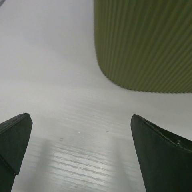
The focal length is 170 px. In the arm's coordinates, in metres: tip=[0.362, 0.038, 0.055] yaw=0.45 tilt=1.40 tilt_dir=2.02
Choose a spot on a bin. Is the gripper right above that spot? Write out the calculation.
Bin: pixel (169, 44)
Spot straight below the gripper: (82, 136)
Offset right in the image: about 0.075 m
Offset up in the image: about 0.052 m
Image right, in the arm's axes = (cos(yaw), sin(yaw)) = (cos(0.45), sin(0.45)) = (0.900, 0.435)
Image up, in the arm's axes = (-sin(yaw), cos(yaw)) = (-0.435, 0.900)
Move = offset right * image right + offset up * image up = 0.075 * (0.900, 0.435) + 0.052 * (-0.435, 0.900) = (0.045, 0.079) m
New position = tip + move = (0.362, 0.038) + (0.045, 0.079) = (0.407, 0.117) m
Distance to move = sqrt(0.045^2 + 0.079^2) = 0.091 m
Lined up (within 0.02 m)? 0.091 >= 0.02, so no
